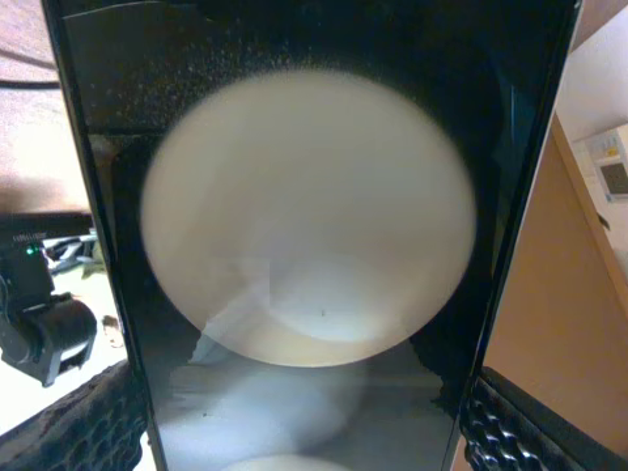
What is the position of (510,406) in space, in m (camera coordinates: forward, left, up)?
(0.079, -0.037, -0.032)

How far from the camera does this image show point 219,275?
0.077m

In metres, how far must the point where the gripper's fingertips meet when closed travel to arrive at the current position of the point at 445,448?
0.036

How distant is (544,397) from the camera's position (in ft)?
2.788

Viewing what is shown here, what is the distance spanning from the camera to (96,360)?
19.48 inches

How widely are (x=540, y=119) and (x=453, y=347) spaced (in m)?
0.046

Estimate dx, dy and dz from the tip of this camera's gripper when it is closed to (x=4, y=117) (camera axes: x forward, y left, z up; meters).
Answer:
(0.152, 0.181, 0.104)

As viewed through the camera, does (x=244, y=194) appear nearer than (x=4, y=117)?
Yes

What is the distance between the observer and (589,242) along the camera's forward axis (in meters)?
0.856

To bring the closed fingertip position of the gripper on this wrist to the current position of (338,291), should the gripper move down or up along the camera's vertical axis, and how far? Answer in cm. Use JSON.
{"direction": "up", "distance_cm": 2.4}

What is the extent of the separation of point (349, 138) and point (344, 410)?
5.9cm

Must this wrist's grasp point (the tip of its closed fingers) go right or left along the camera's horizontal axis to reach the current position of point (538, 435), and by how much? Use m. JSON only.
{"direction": "right", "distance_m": 0.038}

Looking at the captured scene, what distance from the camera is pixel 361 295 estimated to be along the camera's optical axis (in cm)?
7.9

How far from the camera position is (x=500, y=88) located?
0.064m

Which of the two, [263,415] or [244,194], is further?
[263,415]

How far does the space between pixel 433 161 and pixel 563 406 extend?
3.224 ft

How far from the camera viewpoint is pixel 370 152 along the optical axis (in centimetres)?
6.8

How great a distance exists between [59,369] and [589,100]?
85.9cm

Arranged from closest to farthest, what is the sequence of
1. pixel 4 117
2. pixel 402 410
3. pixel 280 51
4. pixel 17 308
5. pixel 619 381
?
1. pixel 280 51
2. pixel 402 410
3. pixel 4 117
4. pixel 17 308
5. pixel 619 381

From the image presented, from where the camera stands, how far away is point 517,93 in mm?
65

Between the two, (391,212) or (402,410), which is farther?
(402,410)

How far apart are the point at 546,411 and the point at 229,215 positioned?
0.216 ft

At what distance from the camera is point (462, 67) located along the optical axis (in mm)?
63

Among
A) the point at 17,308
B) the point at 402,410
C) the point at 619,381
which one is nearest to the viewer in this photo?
the point at 402,410

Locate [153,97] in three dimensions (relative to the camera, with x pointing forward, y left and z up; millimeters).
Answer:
(64, 24, 21)

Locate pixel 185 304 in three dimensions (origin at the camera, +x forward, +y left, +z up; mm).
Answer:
(80, 24, -13)

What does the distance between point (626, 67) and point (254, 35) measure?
715 millimetres
